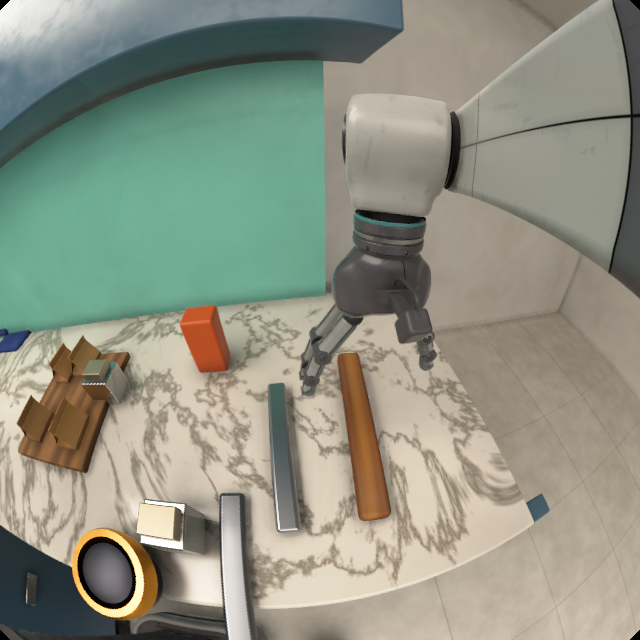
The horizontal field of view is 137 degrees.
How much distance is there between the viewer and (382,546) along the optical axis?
0.769 ft

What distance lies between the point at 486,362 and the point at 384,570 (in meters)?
1.880

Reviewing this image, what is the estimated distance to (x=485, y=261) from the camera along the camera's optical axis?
5.473ft

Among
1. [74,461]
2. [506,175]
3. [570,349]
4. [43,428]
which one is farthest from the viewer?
[570,349]

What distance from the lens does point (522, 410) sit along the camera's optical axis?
132.8 centimetres

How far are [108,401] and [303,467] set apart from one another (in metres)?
0.385

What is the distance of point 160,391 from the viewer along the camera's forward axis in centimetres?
42.6

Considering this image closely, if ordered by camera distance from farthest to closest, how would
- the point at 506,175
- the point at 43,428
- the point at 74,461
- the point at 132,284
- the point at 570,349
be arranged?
the point at 570,349
the point at 132,284
the point at 43,428
the point at 74,461
the point at 506,175

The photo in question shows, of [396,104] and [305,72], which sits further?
[305,72]

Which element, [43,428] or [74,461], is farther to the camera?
[43,428]

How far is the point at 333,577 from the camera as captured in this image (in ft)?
0.675

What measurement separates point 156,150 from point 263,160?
9.10 inches

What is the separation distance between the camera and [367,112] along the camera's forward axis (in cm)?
13.1

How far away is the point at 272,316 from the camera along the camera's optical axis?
60.9cm

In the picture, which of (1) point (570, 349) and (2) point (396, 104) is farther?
(1) point (570, 349)

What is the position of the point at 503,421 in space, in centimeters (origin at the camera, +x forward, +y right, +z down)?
(129.1, 112.1, 62.0)

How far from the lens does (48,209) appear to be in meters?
0.383

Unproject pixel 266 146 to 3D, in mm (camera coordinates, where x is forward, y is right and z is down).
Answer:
(445, -105, -341)

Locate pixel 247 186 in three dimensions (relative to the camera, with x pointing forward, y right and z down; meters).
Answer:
(0.488, -0.148, -0.273)

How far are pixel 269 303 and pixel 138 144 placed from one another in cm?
48.9

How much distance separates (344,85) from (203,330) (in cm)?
129.5

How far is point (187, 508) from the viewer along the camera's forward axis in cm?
22.4

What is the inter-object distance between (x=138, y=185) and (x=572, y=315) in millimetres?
3461
